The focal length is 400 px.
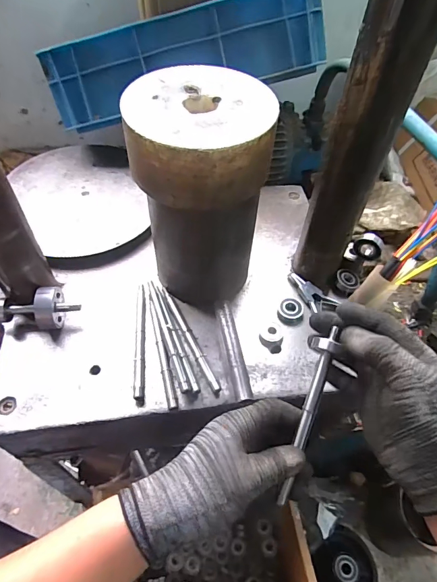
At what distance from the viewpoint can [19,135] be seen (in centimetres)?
95.3

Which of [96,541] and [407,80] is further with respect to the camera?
[407,80]

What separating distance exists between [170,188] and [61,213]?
0.999ft

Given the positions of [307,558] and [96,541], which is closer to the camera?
[96,541]

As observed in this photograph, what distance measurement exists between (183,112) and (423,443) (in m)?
0.339

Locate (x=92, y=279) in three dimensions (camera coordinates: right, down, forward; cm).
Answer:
(-17.8, -1.6, 56.1)

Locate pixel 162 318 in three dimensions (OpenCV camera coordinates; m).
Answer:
(-0.072, 0.036, 0.510)

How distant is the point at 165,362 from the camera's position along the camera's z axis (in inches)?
18.91

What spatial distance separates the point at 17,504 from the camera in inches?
31.17

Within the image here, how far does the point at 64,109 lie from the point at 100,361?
427 mm

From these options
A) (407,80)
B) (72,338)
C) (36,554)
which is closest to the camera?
(36,554)

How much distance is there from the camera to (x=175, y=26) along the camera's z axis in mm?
589

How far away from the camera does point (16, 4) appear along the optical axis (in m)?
0.774

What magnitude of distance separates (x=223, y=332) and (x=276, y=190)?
1.045ft

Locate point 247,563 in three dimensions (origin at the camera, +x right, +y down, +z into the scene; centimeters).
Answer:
(5.1, 48.8, 71.0)

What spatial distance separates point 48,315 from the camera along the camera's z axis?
1.579 feet

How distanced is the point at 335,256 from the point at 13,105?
82.1 cm

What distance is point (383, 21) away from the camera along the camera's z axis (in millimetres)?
318

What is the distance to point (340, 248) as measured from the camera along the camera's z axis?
52.0cm

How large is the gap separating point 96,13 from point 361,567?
46.86 inches

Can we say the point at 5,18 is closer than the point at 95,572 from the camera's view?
No

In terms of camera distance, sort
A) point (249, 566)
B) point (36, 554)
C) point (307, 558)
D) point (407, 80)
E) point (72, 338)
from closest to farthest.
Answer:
point (36, 554) < point (407, 80) < point (72, 338) < point (307, 558) < point (249, 566)

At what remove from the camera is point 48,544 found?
284 mm
